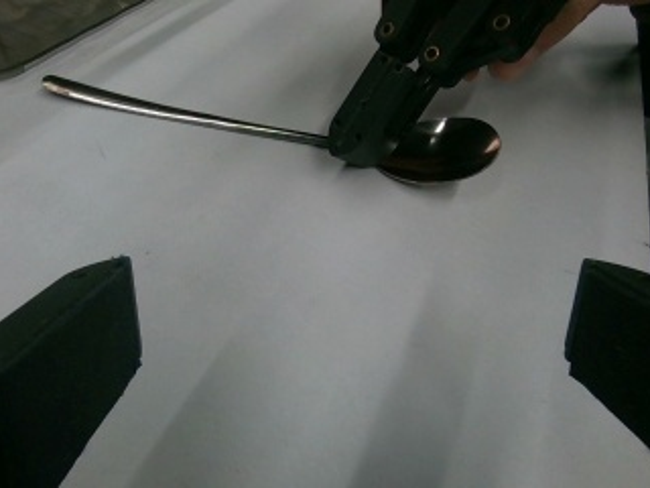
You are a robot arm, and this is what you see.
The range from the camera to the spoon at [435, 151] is 0.17 meters.
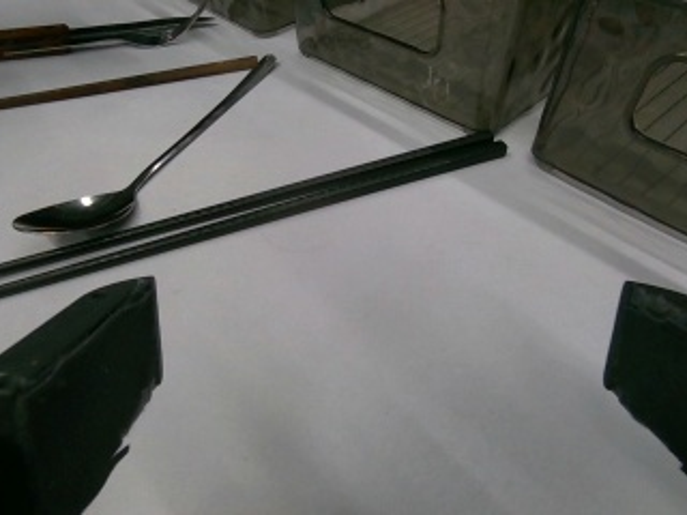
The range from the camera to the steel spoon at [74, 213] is 0.20 meters.
